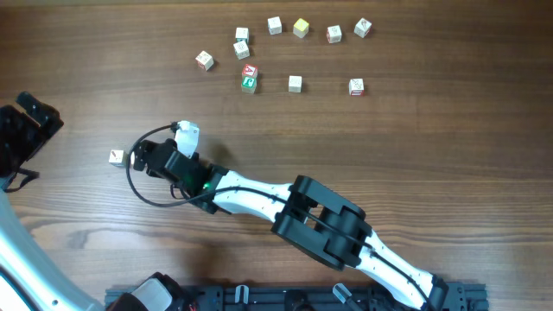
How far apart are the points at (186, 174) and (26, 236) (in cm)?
32.8
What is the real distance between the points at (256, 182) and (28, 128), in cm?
32.5
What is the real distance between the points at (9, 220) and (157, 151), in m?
0.343
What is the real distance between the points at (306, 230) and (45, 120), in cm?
38.8
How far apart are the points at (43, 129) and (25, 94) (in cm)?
5.3
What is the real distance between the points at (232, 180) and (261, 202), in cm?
9.5
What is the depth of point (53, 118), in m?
0.542
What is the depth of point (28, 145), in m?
0.529
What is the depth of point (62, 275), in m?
0.406
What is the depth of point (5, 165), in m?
0.489
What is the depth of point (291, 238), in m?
0.527
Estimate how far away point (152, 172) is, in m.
0.805
